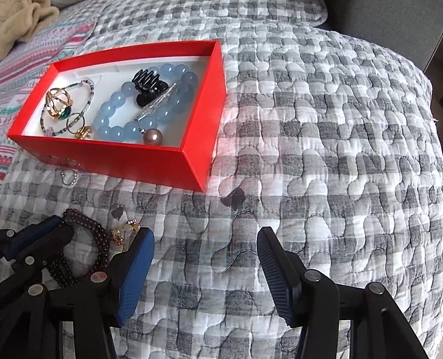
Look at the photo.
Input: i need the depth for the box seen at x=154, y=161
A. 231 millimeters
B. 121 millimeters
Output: B. 121 millimeters
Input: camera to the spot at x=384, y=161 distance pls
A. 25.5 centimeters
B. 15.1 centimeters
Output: B. 15.1 centimeters
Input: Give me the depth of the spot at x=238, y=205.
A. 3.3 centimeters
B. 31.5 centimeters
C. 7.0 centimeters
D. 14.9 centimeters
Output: D. 14.9 centimeters
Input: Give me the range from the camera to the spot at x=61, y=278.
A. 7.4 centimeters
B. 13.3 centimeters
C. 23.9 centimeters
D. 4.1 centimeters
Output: B. 13.3 centimeters
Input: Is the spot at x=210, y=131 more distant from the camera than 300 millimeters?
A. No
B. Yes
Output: A. No
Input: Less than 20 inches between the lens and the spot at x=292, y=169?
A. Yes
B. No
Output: A. Yes
